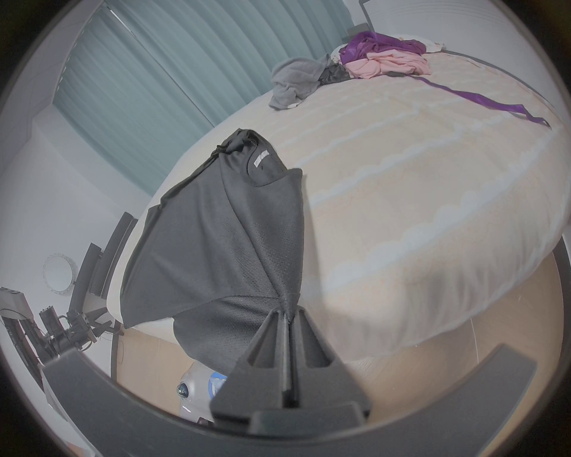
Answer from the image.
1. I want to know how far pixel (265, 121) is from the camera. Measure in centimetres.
37.4
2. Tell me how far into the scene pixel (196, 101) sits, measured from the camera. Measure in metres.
1.123
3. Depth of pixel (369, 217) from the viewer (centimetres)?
10.8
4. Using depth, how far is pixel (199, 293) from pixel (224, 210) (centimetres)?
10.9
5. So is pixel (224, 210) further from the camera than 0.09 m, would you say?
Yes
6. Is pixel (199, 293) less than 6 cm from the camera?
No
